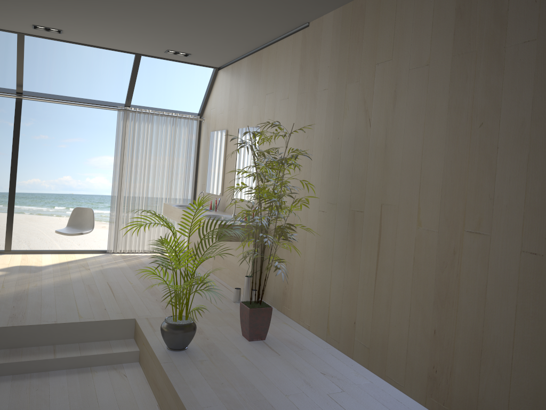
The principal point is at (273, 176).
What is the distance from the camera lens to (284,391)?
2890mm

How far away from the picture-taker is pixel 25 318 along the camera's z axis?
380cm

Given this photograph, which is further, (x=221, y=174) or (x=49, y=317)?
(x=221, y=174)

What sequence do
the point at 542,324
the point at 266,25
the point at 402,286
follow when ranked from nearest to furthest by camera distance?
1. the point at 542,324
2. the point at 402,286
3. the point at 266,25

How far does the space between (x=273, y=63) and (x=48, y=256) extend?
12.9ft

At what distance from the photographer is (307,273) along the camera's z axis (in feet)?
13.6

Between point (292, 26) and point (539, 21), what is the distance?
261 cm

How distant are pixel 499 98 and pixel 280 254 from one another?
269 centimetres

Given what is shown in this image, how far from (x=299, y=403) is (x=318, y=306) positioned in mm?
1251

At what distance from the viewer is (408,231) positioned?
3.05m

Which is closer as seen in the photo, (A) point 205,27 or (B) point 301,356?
(B) point 301,356

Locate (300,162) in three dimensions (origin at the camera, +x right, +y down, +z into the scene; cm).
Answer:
(26, -13, 439)

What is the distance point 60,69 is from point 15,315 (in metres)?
13.7

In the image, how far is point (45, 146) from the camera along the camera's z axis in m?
15.6

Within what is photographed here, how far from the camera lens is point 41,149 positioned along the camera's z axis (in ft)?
51.1

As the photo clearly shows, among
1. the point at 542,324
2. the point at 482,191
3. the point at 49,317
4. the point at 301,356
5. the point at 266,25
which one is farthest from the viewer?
the point at 266,25

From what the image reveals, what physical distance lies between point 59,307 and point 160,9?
2.83 meters

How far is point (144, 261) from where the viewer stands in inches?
252

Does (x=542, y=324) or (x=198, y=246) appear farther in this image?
(x=198, y=246)

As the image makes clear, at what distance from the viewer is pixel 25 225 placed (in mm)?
15432

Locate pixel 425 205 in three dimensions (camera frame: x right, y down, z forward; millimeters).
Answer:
(946, 181, 2934)

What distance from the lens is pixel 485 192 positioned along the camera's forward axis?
100 inches

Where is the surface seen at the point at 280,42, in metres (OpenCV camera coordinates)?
(0.08, -1.40, 4.96)
